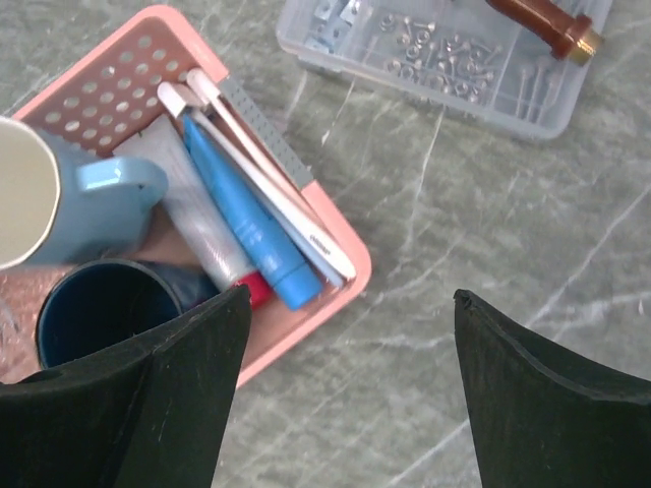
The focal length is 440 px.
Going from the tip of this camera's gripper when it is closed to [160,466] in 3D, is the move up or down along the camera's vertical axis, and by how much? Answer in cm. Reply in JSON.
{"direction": "down", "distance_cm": 2.6}

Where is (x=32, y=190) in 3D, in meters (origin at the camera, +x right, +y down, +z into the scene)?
(-0.166, -0.030, 0.265)

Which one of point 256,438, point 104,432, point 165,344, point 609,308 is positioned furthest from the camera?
point 256,438

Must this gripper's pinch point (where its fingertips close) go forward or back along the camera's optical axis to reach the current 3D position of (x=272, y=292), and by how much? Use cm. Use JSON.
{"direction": "forward", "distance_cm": 16.5}

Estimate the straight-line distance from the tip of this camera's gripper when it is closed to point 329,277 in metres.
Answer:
0.161

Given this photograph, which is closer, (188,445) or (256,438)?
(188,445)

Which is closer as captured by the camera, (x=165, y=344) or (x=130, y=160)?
(x=165, y=344)

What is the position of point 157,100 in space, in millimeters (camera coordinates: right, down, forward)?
(-121, -105, 331)

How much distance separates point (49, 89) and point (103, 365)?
0.826 ft

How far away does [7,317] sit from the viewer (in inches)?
12.84

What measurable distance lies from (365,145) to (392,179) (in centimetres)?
3.2

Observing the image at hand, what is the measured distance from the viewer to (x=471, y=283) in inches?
12.23

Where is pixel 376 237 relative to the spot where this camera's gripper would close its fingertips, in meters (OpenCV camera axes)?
(0.030, -0.023, 0.174)

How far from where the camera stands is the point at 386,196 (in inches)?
12.73

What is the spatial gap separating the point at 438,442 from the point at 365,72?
263 millimetres

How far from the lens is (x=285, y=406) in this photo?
0.329 m

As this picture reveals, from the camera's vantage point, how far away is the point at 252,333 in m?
0.333

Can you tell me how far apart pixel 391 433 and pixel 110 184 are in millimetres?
244

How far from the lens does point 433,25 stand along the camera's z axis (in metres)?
0.316

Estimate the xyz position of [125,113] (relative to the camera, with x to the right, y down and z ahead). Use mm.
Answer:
(-140, -93, 324)

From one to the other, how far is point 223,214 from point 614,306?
28.4cm

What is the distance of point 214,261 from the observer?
30.9 centimetres

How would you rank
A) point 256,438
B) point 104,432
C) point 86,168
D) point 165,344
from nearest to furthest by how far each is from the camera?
point 104,432 → point 165,344 → point 86,168 → point 256,438

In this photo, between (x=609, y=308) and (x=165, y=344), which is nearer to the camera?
(x=165, y=344)

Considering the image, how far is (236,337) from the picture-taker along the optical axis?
138 mm

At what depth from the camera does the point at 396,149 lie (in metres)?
0.324

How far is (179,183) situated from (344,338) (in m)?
0.161
